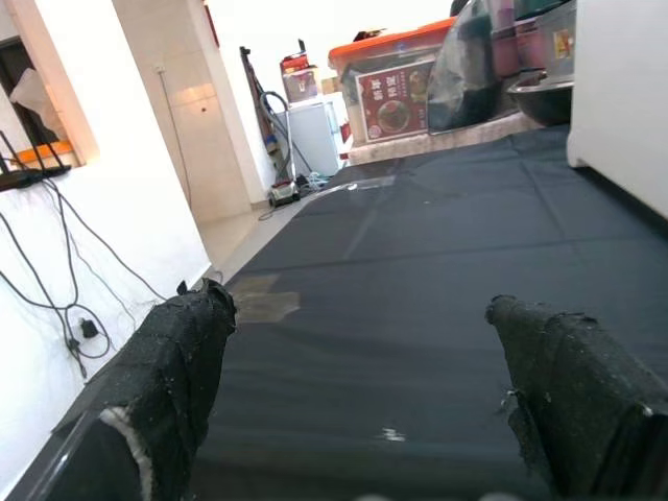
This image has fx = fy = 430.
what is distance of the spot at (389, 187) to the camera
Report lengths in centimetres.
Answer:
68.9
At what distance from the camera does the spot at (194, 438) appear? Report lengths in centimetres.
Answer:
7.8
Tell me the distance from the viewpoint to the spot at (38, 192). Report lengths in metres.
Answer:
1.171
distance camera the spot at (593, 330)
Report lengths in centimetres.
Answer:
7.4
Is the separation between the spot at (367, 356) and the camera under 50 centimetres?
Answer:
yes
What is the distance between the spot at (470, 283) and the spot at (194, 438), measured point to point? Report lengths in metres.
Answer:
0.324
